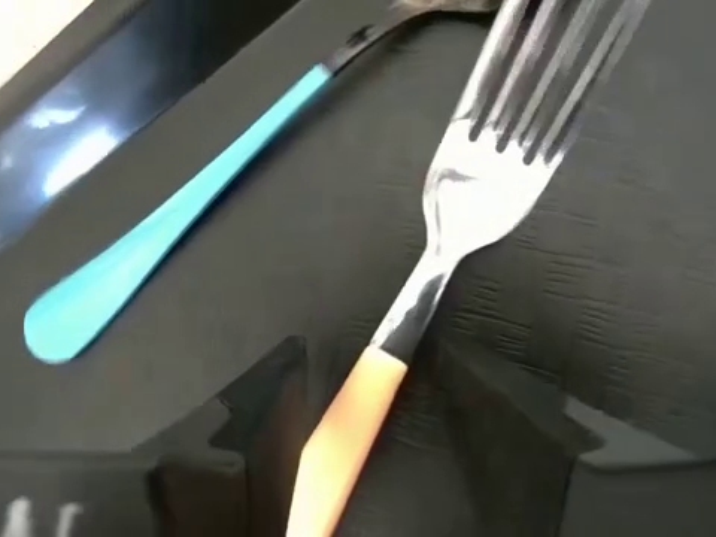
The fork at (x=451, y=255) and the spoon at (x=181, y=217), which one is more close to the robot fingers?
the fork
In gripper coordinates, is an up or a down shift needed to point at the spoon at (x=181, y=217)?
up
